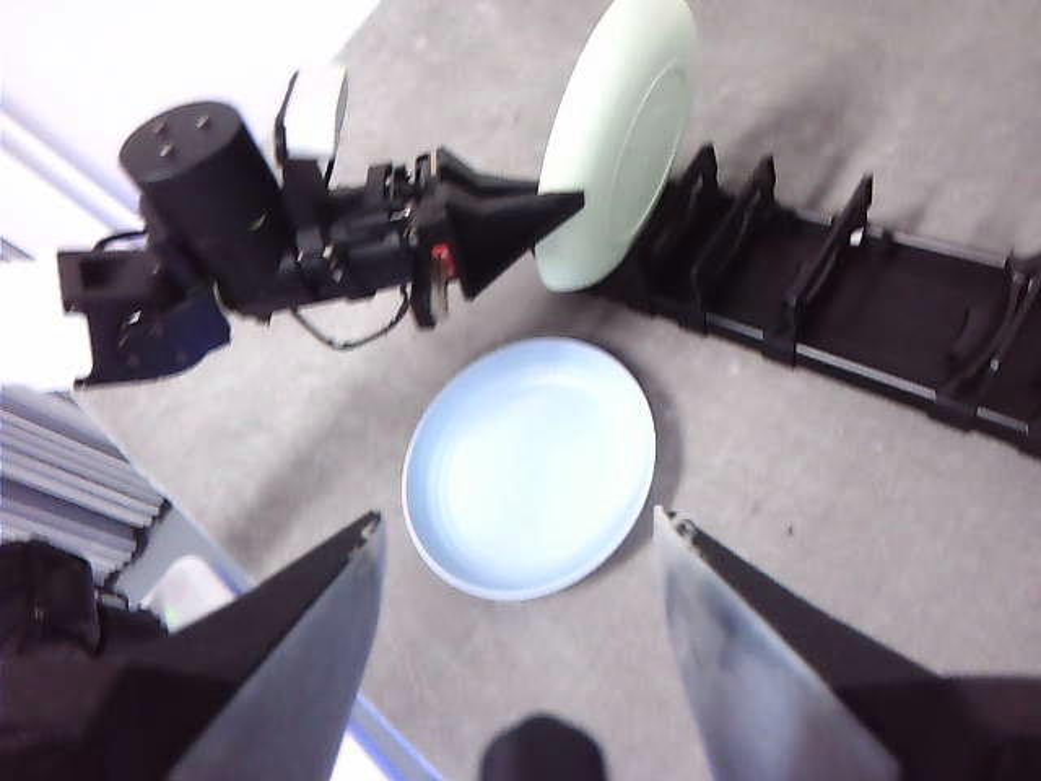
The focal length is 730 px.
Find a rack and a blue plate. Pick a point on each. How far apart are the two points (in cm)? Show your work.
Rack: pixel (879, 311), depth ≈ 49.4 cm
Blue plate: pixel (529, 464), depth ≈ 55.3 cm
Gap in the image plane ≈ 25.9 cm
Depth gap = 55.3 - 49.4 = 5.9 cm
Straight-line distance = sqrt(gap in the image plane^2 + depth gap^2) = sqrt(25.9^2 + 5.9^2) = 26.6 cm
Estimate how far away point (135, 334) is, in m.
0.379
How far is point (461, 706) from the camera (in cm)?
49.3
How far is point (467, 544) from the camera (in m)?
0.536
